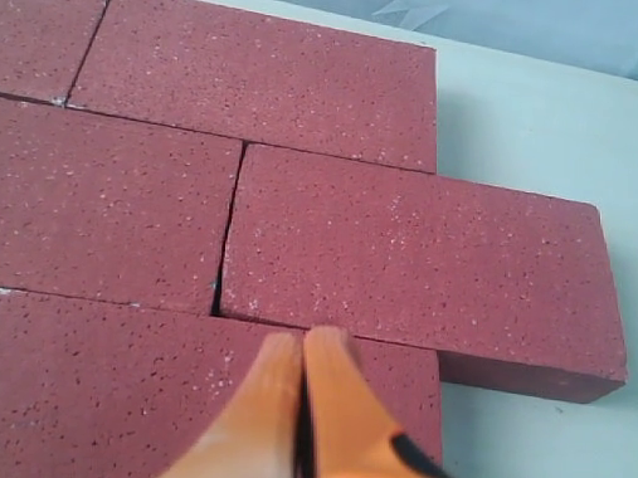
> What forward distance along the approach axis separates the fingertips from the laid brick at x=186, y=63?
Estimated 323 mm.
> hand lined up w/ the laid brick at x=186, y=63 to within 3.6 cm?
No
